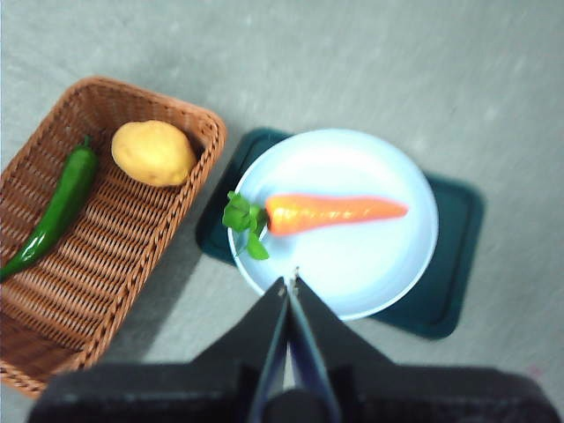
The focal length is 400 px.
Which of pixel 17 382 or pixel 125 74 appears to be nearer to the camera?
pixel 17 382

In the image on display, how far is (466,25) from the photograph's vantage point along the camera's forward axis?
20.13 inches

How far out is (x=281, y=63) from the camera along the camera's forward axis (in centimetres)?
51.1

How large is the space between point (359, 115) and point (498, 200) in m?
0.176

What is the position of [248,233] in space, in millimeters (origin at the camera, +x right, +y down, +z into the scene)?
(-37, 21, 362)

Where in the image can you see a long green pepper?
(55, 212)

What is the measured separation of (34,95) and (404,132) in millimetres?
471

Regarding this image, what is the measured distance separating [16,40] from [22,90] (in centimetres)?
10.5

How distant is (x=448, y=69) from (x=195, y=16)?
0.348m

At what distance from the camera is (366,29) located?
52.3 centimetres

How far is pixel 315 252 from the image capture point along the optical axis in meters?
0.390

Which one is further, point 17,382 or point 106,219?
point 106,219

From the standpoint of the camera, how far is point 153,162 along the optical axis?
1.252 feet

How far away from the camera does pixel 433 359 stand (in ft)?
1.150

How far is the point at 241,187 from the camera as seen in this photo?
15.80 inches

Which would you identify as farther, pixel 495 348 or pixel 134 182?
pixel 134 182

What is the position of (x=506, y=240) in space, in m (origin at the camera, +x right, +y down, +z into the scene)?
(0.212, 0.029, 0.389)

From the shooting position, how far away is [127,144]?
0.386 metres
